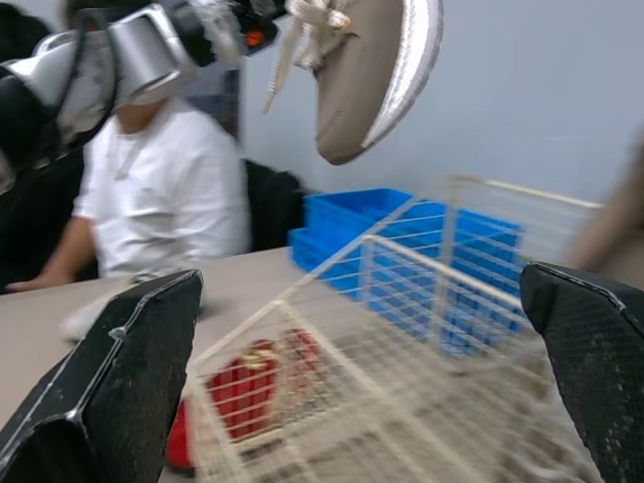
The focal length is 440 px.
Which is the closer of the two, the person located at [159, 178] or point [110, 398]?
point [110, 398]
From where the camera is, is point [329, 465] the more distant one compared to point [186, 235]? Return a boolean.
False
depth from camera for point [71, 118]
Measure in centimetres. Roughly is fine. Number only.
27
